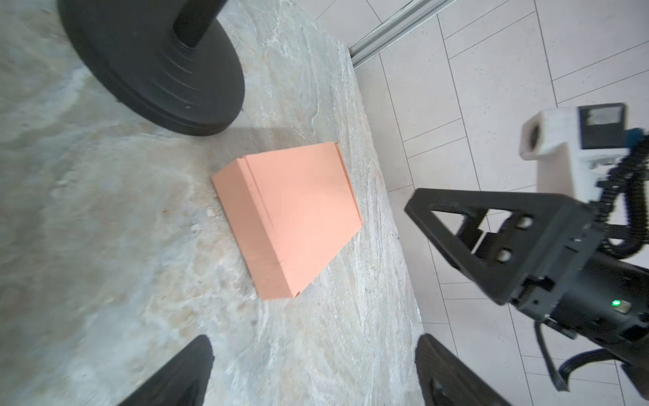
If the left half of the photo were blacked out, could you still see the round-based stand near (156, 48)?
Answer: No
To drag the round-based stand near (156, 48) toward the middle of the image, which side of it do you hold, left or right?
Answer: Right
